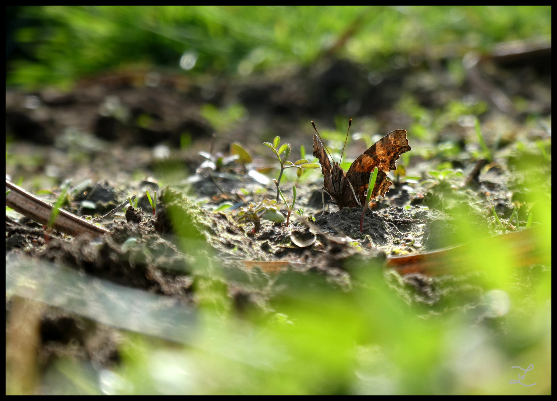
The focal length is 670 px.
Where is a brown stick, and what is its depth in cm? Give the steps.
Pixel: (45, 210)
Endpoints: (5, 189), (99, 236)
Apparent size = √((99 - 5)² + (236 - 189)²) = 105 px
Physical size ≈ 3.0 cm
Distance from the camera = focal length · physical size / apparent size = 670 · 3.0 / 105 = 19.1 cm
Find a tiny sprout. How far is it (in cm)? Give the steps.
Pixel: (368, 195)
Endpoints: (360, 231), (376, 167)
Apparent size = √((376 - 360)² + (231 - 167)²) = 66 px
Physical size ≈ 1.9 cm
Distance from the camera = focal length · physical size / apparent size = 670 · 1.9 / 66 = 19.3 cm
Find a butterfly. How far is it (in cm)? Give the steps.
Pixel: (360, 169)
Endpoints: (323, 188), (408, 145)
Apparent size = √((408 - 323)² + (188 - 145)²) = 95 px
Physical size ≈ 2.9 cm
Distance from the camera = focal length · physical size / apparent size = 670 · 2.9 / 95 = 20.5 cm
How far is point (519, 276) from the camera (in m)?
0.173
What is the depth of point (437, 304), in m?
0.164
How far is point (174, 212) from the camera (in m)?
0.184
